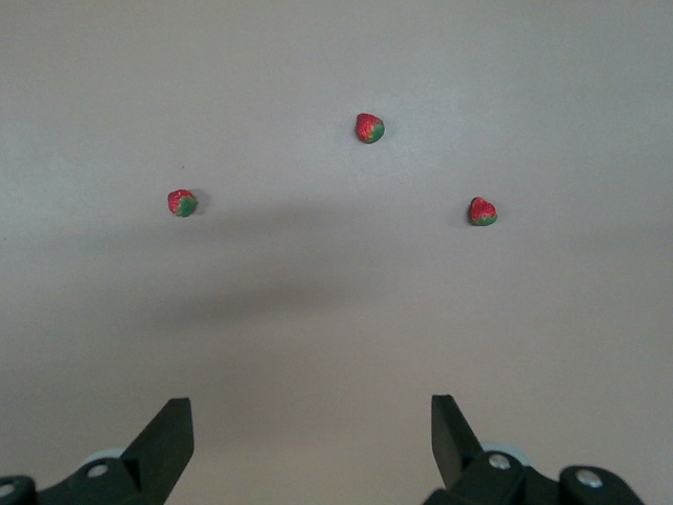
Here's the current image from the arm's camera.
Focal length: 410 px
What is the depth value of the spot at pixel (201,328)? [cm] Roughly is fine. 54 cm
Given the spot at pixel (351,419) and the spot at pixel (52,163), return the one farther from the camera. the spot at pixel (351,419)
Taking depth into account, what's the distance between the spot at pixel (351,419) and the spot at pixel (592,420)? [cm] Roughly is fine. 35 cm
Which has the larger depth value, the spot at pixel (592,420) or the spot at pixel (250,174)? the spot at pixel (592,420)
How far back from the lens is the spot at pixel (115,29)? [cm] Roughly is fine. 47 cm
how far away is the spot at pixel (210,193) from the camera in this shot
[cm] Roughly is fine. 51 cm
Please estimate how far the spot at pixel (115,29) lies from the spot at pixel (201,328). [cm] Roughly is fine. 38 cm
